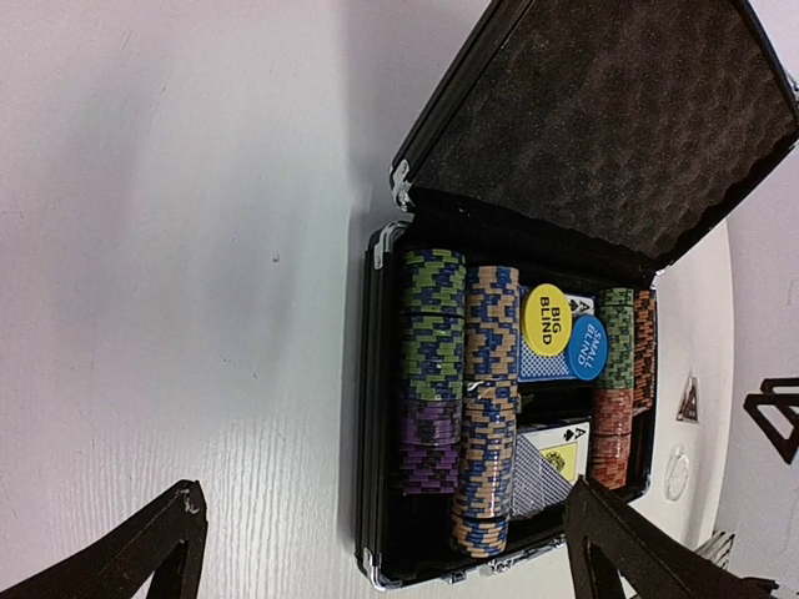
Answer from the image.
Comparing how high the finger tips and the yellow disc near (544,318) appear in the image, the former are lower.
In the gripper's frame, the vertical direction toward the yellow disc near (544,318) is down.
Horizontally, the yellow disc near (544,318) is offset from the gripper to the right.
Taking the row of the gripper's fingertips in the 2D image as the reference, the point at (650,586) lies below it.
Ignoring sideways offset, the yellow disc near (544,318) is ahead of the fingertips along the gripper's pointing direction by 182 millimeters.
